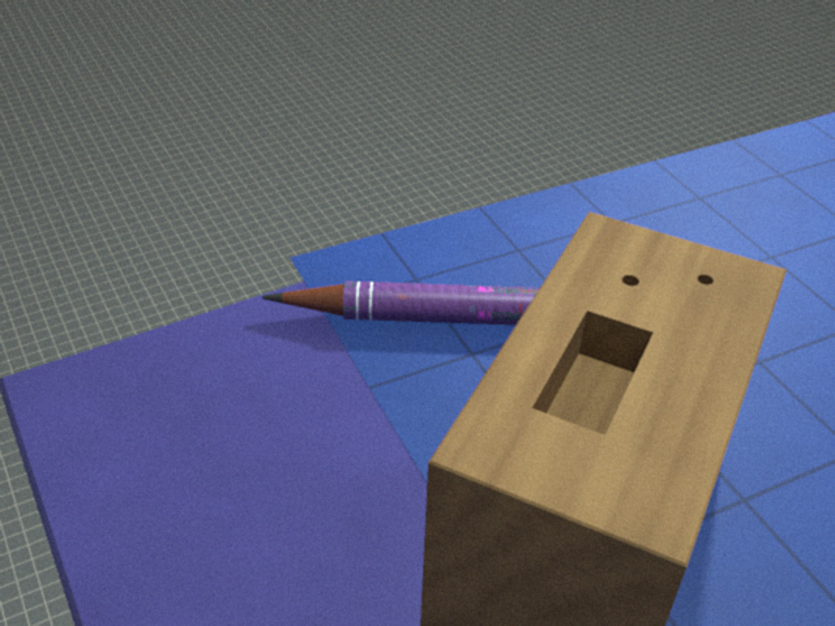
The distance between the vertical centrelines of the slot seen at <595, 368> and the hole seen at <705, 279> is 0.047 m.
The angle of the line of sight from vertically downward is 49°.
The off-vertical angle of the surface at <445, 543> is 0°.
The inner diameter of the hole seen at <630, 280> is 0.005 m.
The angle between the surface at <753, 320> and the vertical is 90°.
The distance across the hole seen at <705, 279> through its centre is 0.004 m.
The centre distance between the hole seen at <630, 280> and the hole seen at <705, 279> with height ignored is 0.020 m.
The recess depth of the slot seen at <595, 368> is 0.015 m.
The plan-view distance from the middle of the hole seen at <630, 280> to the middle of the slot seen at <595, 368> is 0.035 m.
